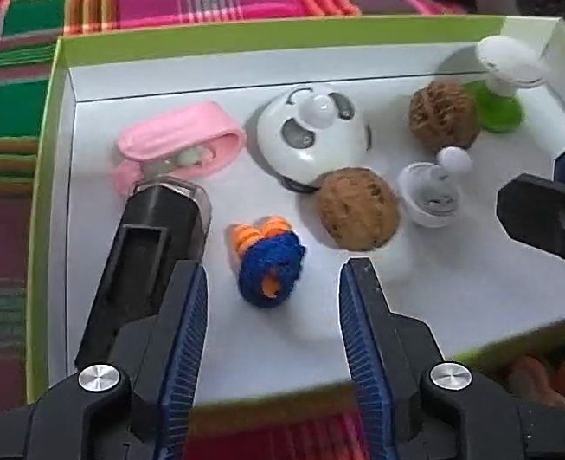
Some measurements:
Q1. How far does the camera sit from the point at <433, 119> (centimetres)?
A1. It's roughly 20 centimetres from the lens.

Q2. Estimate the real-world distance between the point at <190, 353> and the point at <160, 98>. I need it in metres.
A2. Close to 0.14 metres.

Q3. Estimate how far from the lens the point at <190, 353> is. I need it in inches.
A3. The depth is 4 inches.

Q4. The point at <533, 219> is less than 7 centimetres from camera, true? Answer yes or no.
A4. No.

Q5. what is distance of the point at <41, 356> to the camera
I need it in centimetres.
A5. The point at <41, 356> sits about 12 centimetres away.

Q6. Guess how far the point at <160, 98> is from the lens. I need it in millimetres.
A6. Roughly 216 millimetres.

